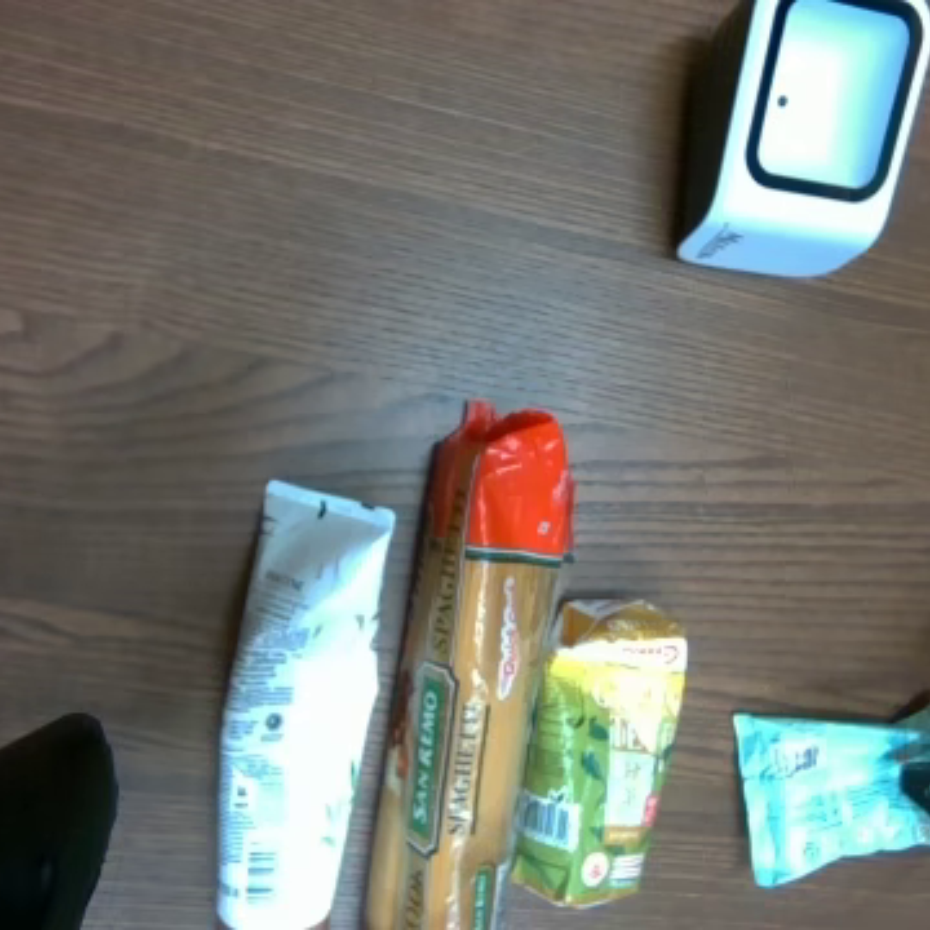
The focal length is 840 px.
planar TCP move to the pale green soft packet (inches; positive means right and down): (6, 11)
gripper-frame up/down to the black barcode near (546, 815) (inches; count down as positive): 9
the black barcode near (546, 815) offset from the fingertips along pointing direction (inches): 8
